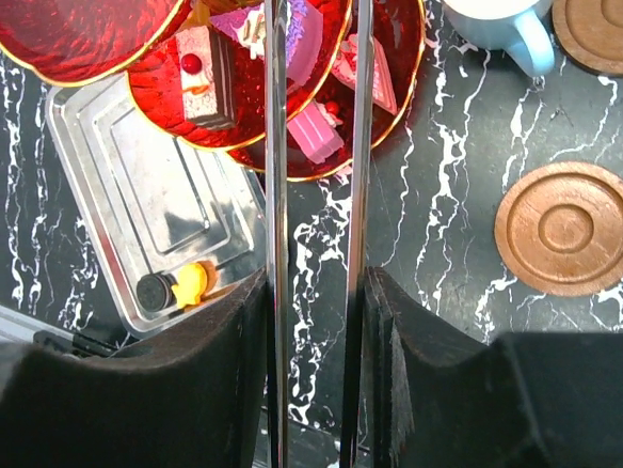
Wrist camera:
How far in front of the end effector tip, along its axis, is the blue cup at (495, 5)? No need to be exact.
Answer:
19 centimeters
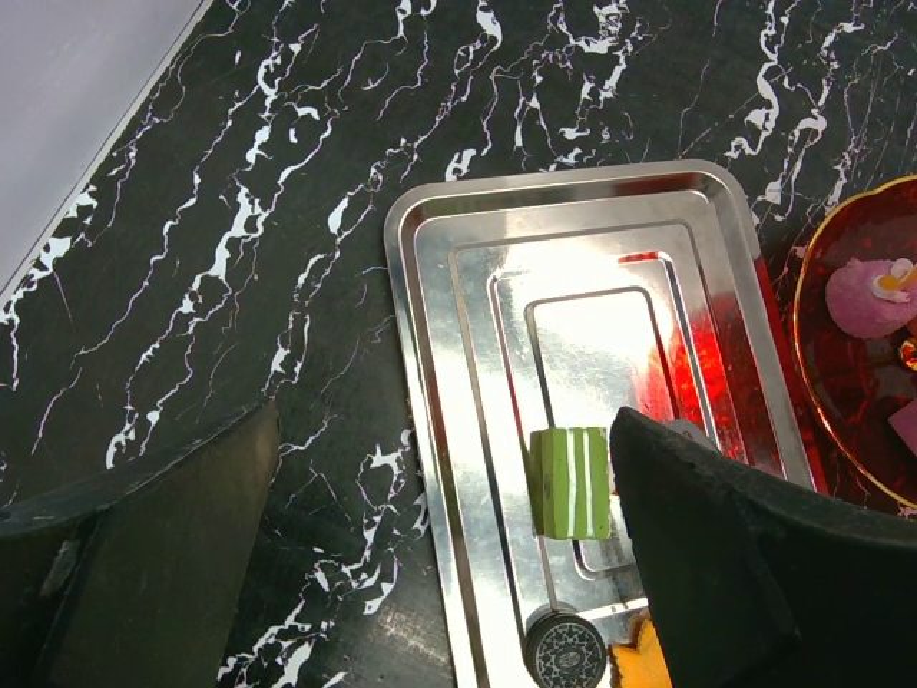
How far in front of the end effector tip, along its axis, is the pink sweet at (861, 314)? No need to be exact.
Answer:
18 centimeters
